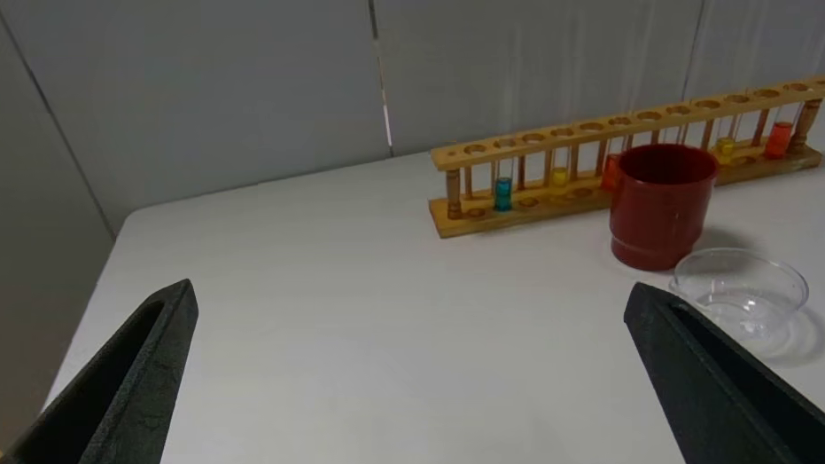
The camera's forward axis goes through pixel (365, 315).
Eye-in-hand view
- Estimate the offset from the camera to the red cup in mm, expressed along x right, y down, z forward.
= [252, -70, 479]
